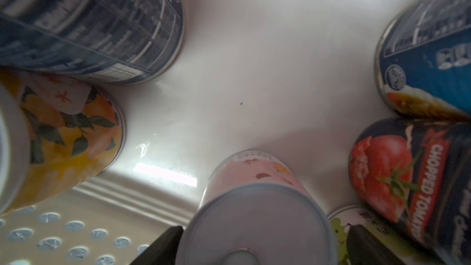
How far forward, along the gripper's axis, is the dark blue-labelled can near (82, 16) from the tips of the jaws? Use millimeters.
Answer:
roughly 8 mm
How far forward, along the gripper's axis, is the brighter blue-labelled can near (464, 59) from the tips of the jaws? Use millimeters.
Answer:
roughly 32 mm
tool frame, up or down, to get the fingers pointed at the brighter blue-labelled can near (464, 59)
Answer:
up
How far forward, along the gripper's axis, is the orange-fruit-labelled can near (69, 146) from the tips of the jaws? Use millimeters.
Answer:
roughly 16 mm
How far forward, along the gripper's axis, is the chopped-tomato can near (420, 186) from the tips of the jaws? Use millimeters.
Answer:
roughly 11 mm
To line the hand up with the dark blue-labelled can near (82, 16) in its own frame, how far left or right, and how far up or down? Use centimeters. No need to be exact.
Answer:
left by 6 cm and up by 9 cm
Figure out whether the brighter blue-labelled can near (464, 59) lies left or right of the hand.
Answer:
right
